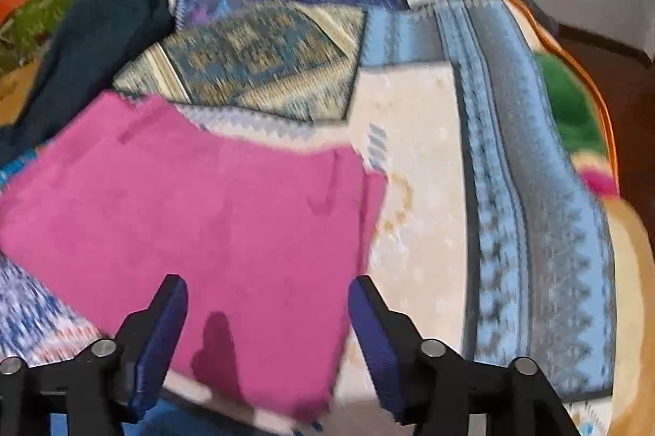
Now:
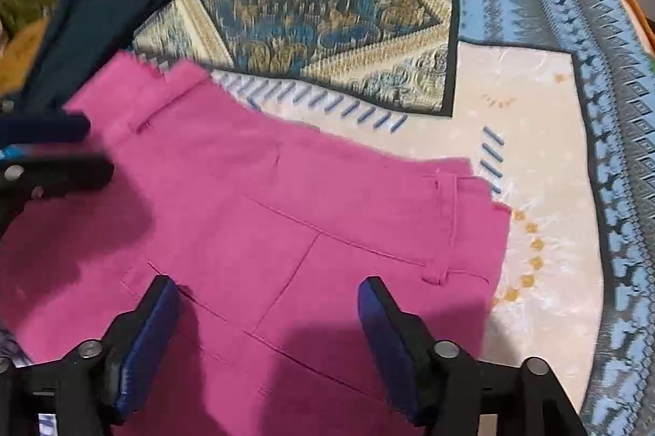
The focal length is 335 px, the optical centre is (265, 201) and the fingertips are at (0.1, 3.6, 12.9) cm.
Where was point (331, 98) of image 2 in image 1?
[257, 118]
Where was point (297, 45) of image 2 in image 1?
[235, 83]
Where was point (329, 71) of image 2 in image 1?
[257, 99]
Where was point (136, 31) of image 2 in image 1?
[115, 75]
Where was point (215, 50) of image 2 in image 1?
[176, 89]
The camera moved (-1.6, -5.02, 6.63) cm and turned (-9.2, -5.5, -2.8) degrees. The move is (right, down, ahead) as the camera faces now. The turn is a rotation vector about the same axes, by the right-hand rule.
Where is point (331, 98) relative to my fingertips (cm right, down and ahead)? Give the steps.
Same point in image 1: (257, 118)
Lens distortion: small
Corrected for the turn = (257, 118) rotated by (9.2, 5.5, 2.8) degrees = (295, 58)
Parallax in y = 58 - 98 = -40 px
Pixels from centre = 58 - 201 = -143 px
Depth = (focal length · move down - pixels from centre · move ahead) / parallax = (335 · (-5.02) - (-143) · 6.63) / (-40) = (-1681.7 - (-948.09)) / (-40) = -733.61 / (-40) = 18.3 cm
Right of the camera ≈ 3.8 cm
Down from the camera ≈ -5.9 cm
From the fingertips = (right, down, depth) - fingertips = (3.8, -5.9, 18.3) - (0.1, 3.6, 12.9) = (3.7, -9.5, 5.4) cm
Between the fingers? no
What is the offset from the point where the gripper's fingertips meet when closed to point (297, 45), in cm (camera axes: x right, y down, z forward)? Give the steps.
Same point in image 1: (235, 83)
Lens distortion: too large to triangulate
Estimated depth ≈ 20.8 cm
Right of the camera ≈ 2.2 cm
Down from the camera ≈ -10.6 cm
From the fingertips = (right, down, depth) - fingertips = (2.2, -10.6, 20.8) - (0.1, 3.6, 12.9) = (2.1, -14.2, 7.9) cm
Between the fingers? no
